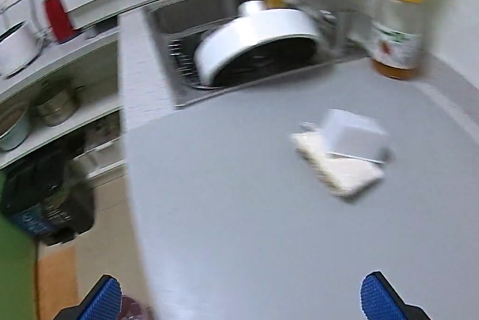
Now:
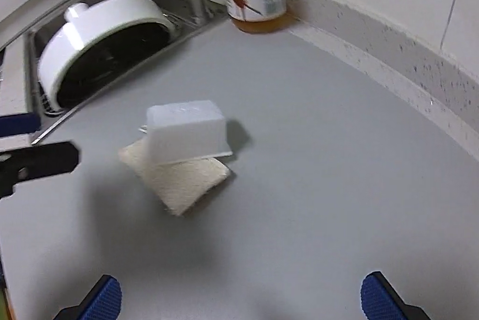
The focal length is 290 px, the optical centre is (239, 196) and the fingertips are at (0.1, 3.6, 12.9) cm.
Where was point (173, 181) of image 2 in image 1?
[344, 170]
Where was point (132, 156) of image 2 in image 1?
[306, 142]
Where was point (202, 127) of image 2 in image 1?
[373, 136]
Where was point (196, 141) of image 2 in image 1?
[364, 145]
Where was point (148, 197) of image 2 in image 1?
[310, 178]
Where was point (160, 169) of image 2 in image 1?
[332, 157]
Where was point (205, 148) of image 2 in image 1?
[367, 153]
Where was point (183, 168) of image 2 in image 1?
[350, 162]
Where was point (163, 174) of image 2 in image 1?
[334, 162]
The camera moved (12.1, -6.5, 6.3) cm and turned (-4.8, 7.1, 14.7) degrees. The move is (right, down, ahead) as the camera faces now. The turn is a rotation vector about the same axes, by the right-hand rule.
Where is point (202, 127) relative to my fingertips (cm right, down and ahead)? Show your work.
In image 1: (373, 136)
Lens distortion: too large to triangulate
Depth: about 24.5 cm
Right of the camera: about -3.2 cm
Down from the camera: about -6.0 cm
From the fingertips = (right, down, depth) - fingertips = (-3.2, -6.0, 24.5) - (0.1, 3.6, 12.9) = (-3.3, -9.6, 11.6) cm
Is that point where the fingertips would close? no
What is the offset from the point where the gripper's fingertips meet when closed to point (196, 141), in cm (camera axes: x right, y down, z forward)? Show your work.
In image 1: (364, 145)
Lens distortion: too large to triangulate
Depth: about 25.1 cm
Right of the camera = (x - centre x) * depth / focal length = (196 - 239) * 25.1 / 290 = -3.7 cm
Down from the camera = (y - centre y) * depth / focal length = (141 - 196) * 25.1 / 290 = -4.8 cm
From the fingertips = (right, down, depth) - fingertips = (-3.7, -4.8, 25.1) - (0.1, 3.6, 12.9) = (-3.8, -8.4, 12.2) cm
Is that point where the fingertips would close? no
